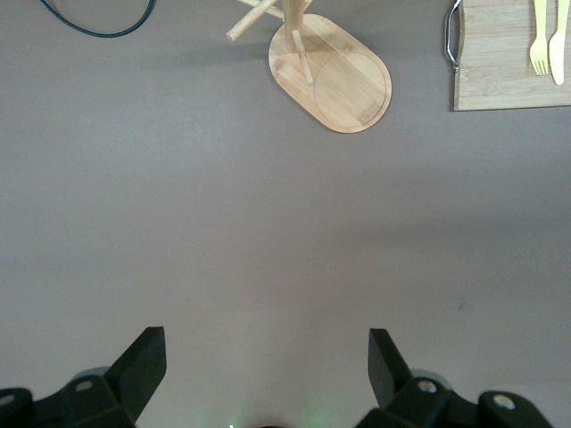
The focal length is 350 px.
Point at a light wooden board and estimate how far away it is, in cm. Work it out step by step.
Position in the image: (348, 98)
Endpoints: (278, 30), (381, 116)
Size in the image = √((381 - 278)² + (116 - 30)²) = 134 px
Physical size ≈ 21.9 cm
Distance = focal length · physical size / size in the image = 350 · 21.9 / 134 = 57.2 cm
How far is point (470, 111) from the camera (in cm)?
58.2
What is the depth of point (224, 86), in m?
0.581
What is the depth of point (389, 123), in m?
0.588
